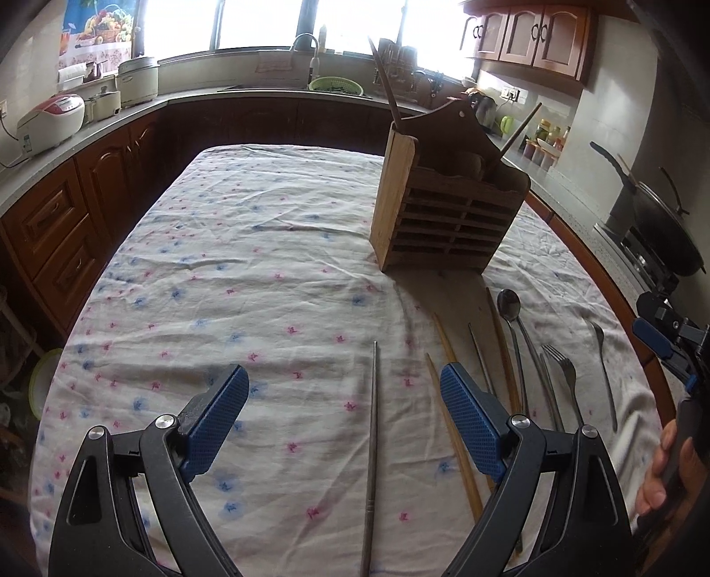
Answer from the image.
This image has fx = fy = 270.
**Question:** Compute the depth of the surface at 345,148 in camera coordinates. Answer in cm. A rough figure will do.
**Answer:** 129

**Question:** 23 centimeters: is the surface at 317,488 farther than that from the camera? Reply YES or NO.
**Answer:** NO

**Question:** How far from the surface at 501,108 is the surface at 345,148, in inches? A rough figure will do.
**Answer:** 45

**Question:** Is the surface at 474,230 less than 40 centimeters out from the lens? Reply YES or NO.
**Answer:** YES

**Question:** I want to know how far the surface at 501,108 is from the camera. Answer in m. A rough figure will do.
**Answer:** 1.28

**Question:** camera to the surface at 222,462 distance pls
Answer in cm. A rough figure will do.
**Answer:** 14

